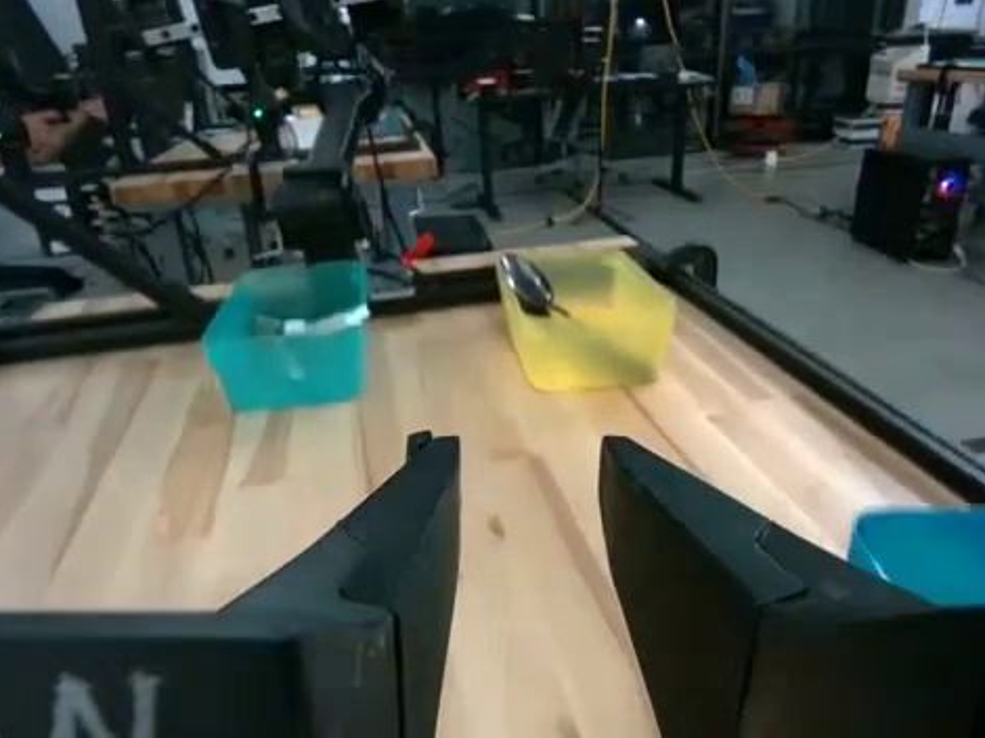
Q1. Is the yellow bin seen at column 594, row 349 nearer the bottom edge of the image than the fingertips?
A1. No.

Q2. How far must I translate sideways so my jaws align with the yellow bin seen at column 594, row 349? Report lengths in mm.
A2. Measured left/right from the fingertips, the yellow bin seen at column 594, row 349 sits 79 millimeters to the right.

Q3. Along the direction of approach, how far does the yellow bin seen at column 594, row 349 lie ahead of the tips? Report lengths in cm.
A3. Looking down the gripper's axis, the fingertips are behind the yellow bin seen at column 594, row 349 by 41.4 centimeters.

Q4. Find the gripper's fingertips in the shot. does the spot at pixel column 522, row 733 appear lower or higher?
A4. In the shot, the spot at pixel column 522, row 733 appears lower than the gripper's fingertips.

